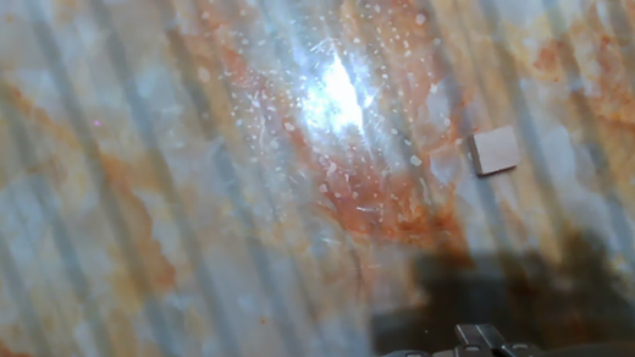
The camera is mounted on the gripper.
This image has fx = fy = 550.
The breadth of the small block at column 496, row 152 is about 3.1 centimeters.
